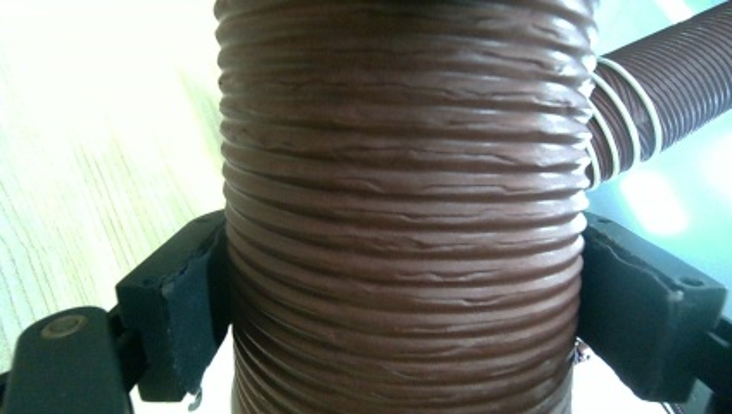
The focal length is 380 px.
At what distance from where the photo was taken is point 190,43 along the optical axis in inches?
12.74

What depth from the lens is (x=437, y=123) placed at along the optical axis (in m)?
0.049

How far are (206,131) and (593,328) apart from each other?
267mm

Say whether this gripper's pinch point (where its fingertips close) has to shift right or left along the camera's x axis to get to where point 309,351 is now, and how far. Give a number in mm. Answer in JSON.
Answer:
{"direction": "left", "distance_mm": 17}

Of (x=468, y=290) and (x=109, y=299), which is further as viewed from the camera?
(x=109, y=299)

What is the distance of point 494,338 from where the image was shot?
0.187 ft

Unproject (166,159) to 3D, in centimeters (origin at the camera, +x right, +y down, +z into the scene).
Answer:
(-11.5, -2.7, 21.7)

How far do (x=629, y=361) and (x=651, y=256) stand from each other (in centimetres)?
2.1

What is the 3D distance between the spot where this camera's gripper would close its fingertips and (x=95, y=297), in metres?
0.116

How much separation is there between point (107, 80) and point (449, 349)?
233 mm

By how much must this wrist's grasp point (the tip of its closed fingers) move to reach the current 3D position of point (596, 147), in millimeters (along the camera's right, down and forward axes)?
(149, -47, 142)

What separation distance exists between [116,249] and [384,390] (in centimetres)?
14.9

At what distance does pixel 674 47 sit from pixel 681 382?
278mm

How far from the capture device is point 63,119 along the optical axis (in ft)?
0.543

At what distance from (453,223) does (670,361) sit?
48mm

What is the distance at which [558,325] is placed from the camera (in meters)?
0.064

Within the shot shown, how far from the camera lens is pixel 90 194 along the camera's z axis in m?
0.159

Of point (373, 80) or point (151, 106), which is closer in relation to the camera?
point (373, 80)

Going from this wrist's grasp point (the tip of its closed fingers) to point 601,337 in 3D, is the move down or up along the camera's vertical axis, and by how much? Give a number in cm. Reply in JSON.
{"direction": "down", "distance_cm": 2.1}

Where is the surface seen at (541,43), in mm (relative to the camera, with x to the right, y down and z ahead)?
(24, -22, 52)

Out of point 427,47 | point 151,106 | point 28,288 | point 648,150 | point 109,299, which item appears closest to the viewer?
point 427,47

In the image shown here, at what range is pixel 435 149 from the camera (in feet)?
0.163

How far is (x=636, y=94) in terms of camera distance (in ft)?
0.802

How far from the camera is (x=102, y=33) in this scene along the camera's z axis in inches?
8.68

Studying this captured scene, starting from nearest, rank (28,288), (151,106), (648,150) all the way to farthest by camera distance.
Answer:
(28,288), (151,106), (648,150)

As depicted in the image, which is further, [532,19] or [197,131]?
[197,131]

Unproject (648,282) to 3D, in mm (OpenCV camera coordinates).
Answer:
(48, 13, 63)
